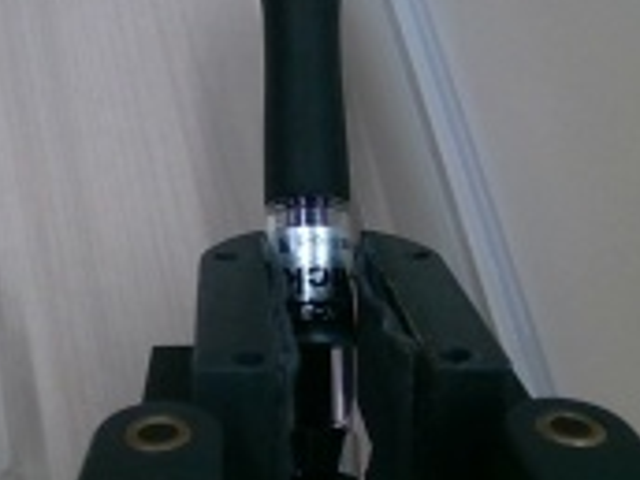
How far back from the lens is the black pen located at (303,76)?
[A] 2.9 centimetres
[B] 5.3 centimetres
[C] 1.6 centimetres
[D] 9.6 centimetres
[D] 9.6 centimetres
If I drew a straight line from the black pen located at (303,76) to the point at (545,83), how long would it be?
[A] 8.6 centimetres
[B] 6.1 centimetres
[B] 6.1 centimetres
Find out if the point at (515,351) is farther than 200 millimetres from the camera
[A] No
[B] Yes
[A] No
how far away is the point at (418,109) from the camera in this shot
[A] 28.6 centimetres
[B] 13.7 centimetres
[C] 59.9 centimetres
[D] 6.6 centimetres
[B] 13.7 centimetres
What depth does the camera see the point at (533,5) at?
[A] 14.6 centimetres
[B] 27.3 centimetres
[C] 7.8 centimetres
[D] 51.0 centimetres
[A] 14.6 centimetres
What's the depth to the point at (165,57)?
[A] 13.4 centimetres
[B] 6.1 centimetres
[A] 13.4 centimetres
